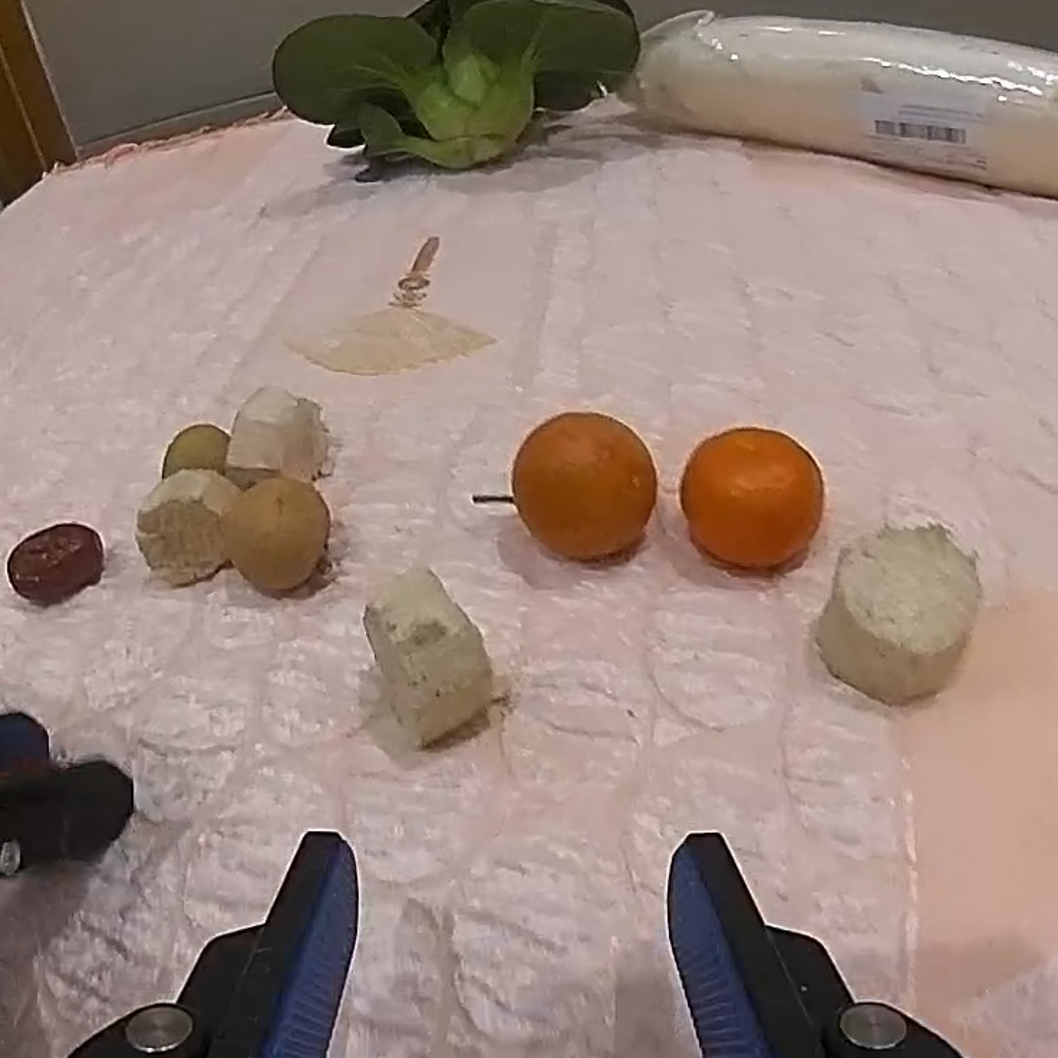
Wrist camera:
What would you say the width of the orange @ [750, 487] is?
around 3.2 cm
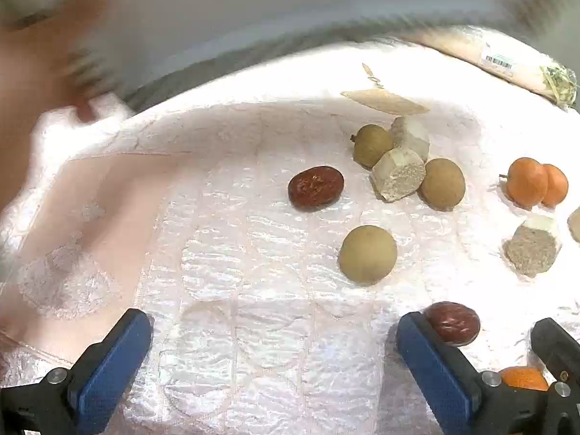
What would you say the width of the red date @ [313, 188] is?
around 1.9 cm
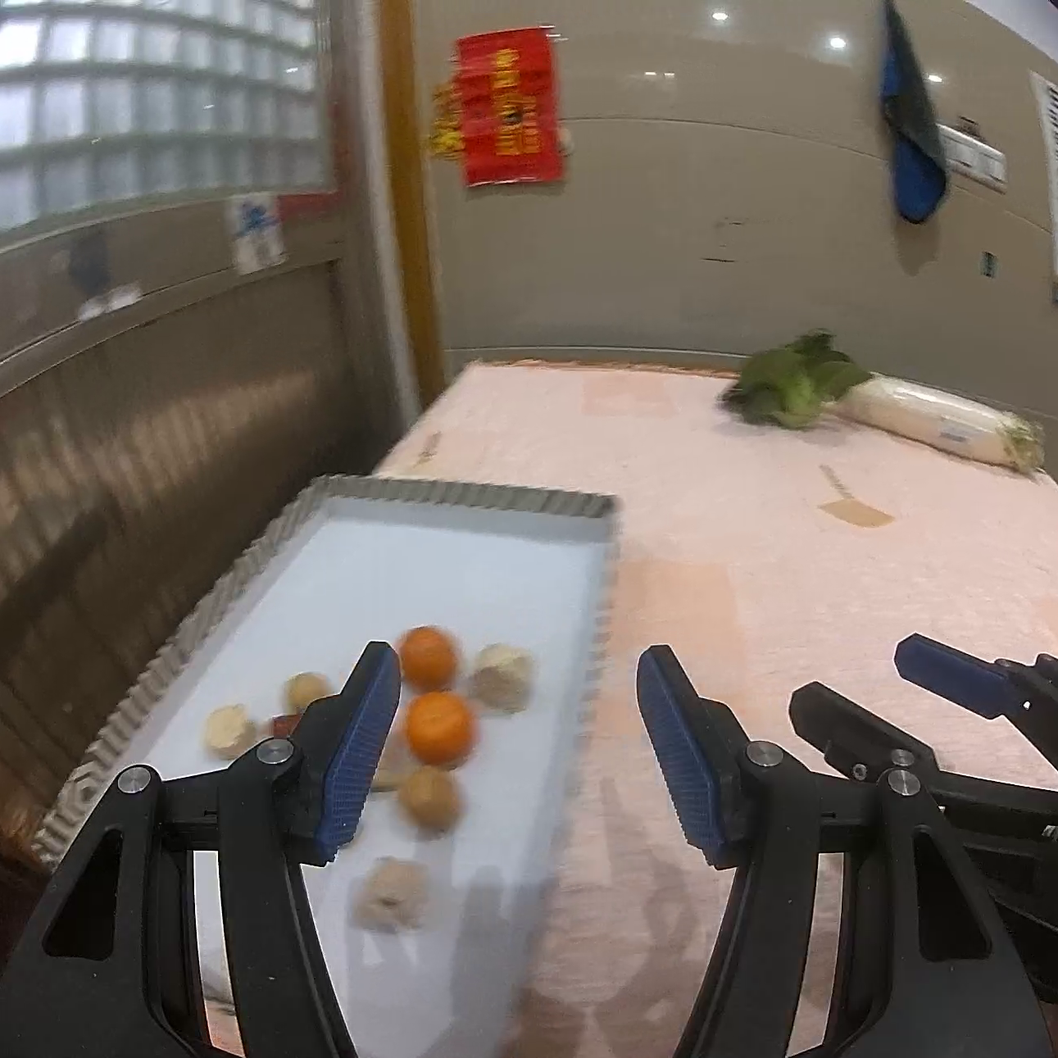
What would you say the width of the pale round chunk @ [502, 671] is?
around 2.8 cm
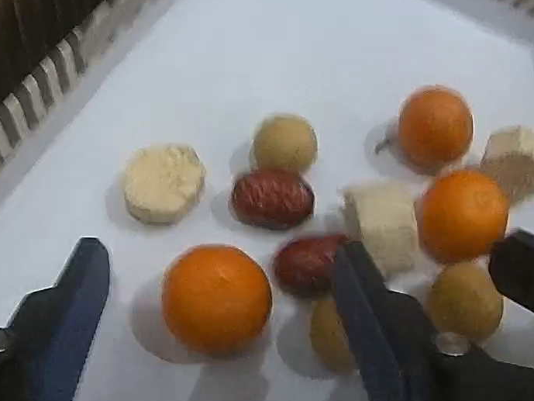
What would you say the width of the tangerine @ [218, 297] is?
around 3.1 cm
